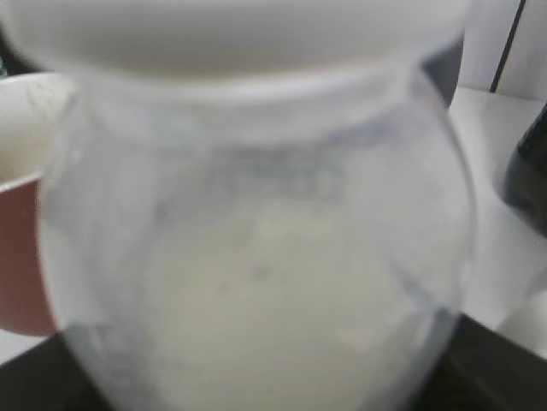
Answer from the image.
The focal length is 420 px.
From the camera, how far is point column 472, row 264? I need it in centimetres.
20.1
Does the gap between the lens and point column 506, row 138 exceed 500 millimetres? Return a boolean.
false
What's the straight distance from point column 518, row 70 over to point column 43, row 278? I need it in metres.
0.321
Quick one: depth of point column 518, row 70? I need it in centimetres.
30.3
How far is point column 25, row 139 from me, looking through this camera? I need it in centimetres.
19.1
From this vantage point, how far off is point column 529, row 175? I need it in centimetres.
20.3
